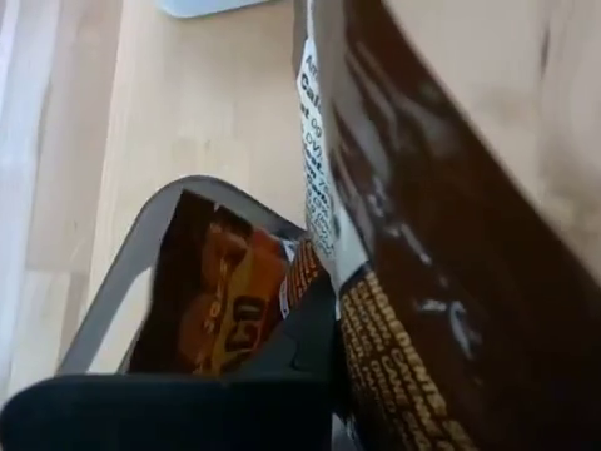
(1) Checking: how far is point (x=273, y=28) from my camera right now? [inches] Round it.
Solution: 9 inches
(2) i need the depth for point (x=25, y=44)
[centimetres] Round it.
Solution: 26 centimetres
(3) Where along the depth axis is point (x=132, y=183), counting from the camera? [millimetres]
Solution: 235 millimetres
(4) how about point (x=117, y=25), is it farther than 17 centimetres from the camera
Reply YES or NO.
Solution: YES
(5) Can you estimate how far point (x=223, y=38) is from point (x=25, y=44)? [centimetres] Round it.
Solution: 14 centimetres
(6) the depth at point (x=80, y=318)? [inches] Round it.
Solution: 9 inches
